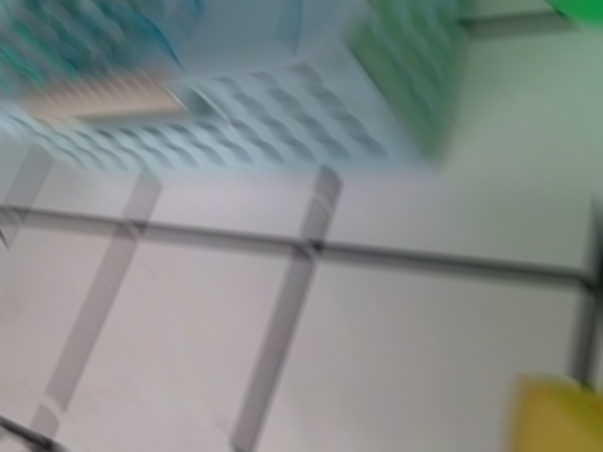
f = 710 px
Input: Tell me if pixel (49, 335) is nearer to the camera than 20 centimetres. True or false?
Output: False
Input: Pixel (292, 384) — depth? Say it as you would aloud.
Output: Twenty-five centimetres
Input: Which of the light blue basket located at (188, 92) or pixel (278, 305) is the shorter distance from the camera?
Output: The light blue basket located at (188, 92)
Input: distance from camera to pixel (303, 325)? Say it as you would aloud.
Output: Twenty-six centimetres
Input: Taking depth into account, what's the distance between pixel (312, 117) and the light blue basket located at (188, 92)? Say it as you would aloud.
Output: Four centimetres
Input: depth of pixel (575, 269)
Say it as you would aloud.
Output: Twenty-two centimetres
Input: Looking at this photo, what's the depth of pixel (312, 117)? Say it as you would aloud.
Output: Twenty-four centimetres
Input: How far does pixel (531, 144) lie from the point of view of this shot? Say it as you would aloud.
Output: Twenty-five centimetres
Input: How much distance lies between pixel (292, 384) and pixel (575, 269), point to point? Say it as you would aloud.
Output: Ten centimetres
